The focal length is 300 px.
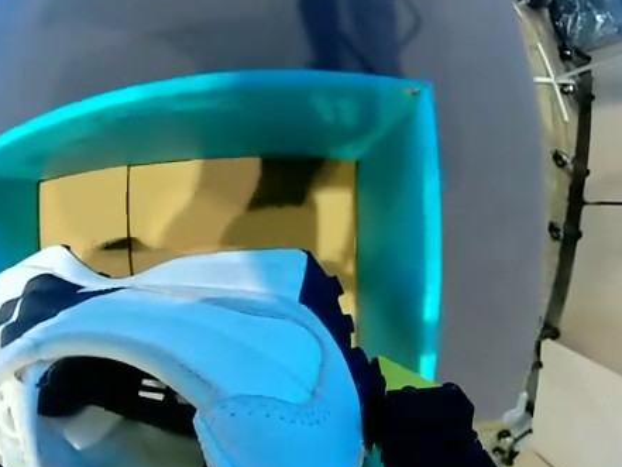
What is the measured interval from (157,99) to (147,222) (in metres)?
0.16

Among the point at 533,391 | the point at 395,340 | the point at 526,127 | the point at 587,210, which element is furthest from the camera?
the point at 533,391

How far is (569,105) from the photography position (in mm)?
1067

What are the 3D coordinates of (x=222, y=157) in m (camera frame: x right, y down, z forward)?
(-0.077, -0.065, 0.242)

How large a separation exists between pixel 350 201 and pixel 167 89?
17.9 cm

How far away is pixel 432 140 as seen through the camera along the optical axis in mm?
119

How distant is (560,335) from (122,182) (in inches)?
64.69

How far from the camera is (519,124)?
0.867ft

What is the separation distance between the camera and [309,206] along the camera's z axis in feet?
0.83

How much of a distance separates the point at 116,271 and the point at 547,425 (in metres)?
1.81

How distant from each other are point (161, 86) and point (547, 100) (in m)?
1.70

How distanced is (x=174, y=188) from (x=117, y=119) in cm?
11.9

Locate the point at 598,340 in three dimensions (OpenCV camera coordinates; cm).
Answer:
(120.7, 45.6, 75.8)

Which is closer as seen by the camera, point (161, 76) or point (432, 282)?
point (432, 282)

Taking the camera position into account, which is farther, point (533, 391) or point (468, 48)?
point (533, 391)

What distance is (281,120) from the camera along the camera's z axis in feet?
0.53

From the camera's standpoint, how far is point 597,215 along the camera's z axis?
2.960 feet

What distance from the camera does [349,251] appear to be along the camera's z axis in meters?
0.26

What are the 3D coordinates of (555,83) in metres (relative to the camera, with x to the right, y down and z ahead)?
(1.249, -0.826, 1.032)

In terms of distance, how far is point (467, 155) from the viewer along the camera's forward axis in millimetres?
262

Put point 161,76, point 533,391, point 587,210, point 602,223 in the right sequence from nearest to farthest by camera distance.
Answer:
1. point 161,76
2. point 602,223
3. point 587,210
4. point 533,391

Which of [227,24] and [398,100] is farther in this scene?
[227,24]

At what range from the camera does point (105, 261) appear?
0.24 m
